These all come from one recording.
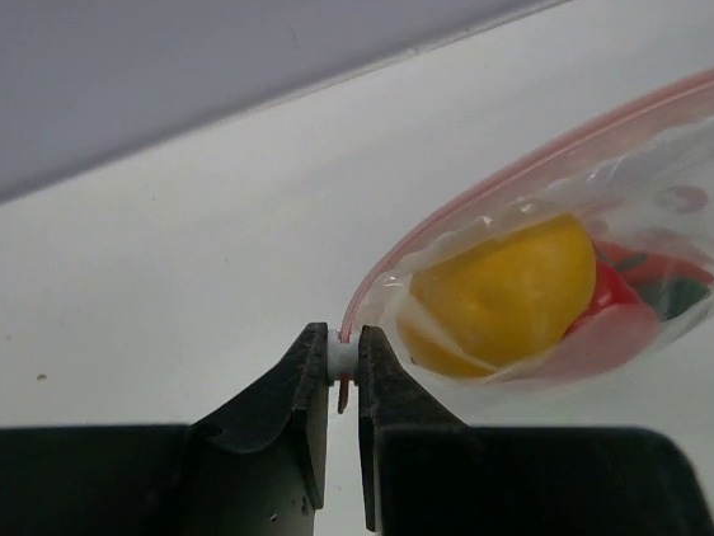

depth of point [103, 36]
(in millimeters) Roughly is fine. About 369 mm.
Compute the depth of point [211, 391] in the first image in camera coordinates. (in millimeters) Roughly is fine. About 445 mm.
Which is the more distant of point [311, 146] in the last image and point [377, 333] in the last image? Point [311, 146] in the last image.
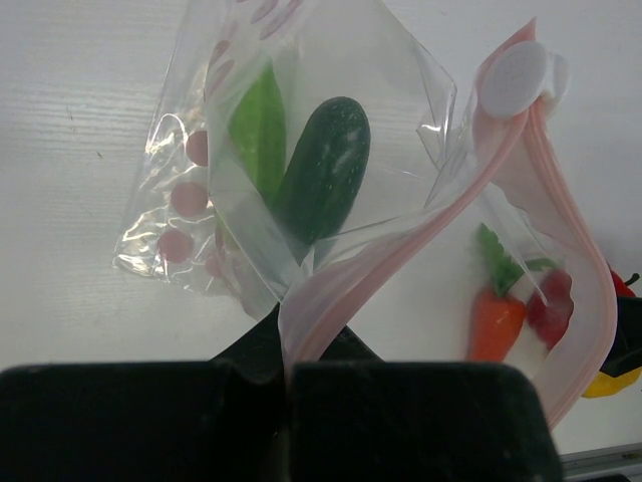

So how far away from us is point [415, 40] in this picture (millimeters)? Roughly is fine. About 304 mm.
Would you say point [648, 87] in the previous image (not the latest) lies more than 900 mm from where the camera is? No.
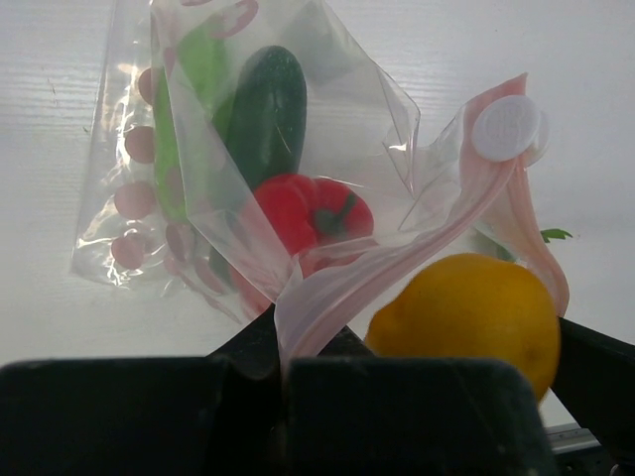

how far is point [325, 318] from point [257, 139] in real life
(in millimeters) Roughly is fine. About 213 mm.
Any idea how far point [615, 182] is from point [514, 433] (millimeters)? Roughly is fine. About 436 mm.
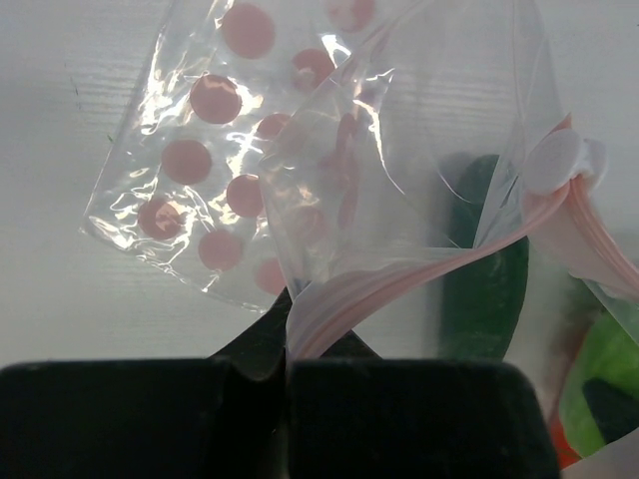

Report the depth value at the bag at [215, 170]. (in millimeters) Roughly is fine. About 231 mm.
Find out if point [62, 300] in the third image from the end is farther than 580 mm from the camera No.
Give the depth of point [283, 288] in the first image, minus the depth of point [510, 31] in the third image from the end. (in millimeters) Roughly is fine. 144 mm.
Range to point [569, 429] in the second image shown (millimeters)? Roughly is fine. About 452 mm.
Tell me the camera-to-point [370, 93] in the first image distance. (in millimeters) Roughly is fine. About 500 mm.
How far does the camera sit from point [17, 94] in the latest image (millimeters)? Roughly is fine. About 214 mm.
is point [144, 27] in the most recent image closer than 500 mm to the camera Yes.
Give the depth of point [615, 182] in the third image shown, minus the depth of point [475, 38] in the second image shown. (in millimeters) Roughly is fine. 54 mm.
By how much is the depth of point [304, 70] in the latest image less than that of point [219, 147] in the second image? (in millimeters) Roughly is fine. 59 mm.
